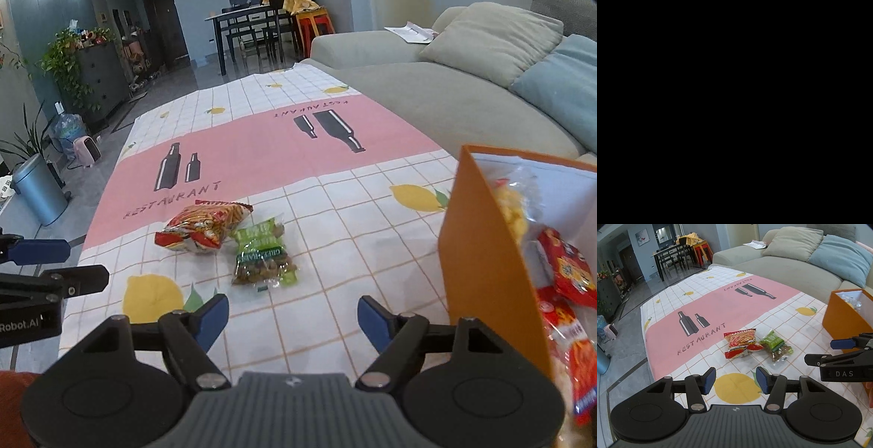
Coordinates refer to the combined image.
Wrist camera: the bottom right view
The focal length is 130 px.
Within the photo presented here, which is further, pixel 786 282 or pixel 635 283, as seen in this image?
pixel 635 283

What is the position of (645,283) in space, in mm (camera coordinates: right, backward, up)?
(-2796, -2983, 1729)

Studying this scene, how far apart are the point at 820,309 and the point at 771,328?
0.692 feet

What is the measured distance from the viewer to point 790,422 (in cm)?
4.6

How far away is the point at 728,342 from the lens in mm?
328

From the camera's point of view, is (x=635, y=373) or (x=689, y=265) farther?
(x=689, y=265)

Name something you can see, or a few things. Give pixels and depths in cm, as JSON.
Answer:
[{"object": "tablecloth", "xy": [718, 306], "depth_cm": 45.3}]

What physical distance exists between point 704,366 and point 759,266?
71.4 centimetres

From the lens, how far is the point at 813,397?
0.061 metres

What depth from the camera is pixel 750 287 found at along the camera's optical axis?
52.4 cm

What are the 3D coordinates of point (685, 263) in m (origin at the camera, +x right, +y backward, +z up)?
(-1.376, -2.896, 2.093)

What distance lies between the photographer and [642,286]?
2.773 m

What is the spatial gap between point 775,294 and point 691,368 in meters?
0.395

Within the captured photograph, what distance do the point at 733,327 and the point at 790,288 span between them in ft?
1.055

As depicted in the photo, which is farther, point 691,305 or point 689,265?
point 689,265

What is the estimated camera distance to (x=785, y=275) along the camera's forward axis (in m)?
0.580

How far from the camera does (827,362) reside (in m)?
0.132

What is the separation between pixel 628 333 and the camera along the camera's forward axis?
123.8 centimetres
